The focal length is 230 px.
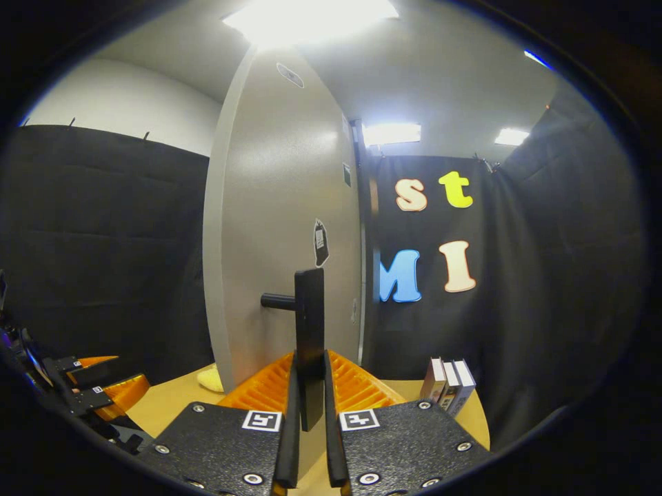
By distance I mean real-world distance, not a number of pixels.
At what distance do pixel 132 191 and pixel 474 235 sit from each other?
179.9cm

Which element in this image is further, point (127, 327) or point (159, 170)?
point (159, 170)

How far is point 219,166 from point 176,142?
1.898 m

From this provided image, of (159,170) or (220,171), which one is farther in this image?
(159,170)

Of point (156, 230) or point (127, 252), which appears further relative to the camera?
point (156, 230)

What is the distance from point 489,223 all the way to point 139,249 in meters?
1.841

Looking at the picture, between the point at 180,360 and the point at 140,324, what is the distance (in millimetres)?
350

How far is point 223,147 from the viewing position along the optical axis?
10.0 centimetres

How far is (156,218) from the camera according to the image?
94.8cm

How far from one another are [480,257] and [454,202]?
33.9 cm

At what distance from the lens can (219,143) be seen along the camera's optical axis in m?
0.101

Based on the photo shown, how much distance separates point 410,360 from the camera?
882 mm

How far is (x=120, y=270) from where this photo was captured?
714 millimetres

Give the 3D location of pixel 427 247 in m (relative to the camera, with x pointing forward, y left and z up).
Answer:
(0.979, -0.454, 0.004)

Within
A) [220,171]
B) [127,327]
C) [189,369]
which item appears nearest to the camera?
[220,171]

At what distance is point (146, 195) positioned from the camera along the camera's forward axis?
2.881 ft

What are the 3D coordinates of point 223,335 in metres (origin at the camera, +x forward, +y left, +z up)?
(0.096, 0.054, -0.051)

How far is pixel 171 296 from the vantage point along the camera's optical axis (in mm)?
983

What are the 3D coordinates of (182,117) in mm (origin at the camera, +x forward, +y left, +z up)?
(1287, 1250, 1325)

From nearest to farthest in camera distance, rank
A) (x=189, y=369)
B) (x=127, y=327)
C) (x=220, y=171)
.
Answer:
1. (x=220, y=171)
2. (x=127, y=327)
3. (x=189, y=369)

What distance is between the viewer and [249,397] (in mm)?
76

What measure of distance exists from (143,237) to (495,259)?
1832mm

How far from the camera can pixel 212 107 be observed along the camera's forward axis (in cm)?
161.7
